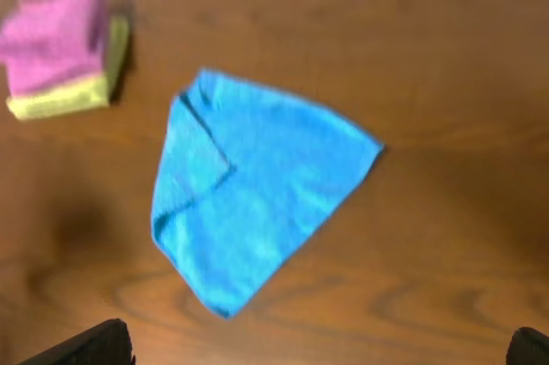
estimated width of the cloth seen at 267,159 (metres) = 0.278
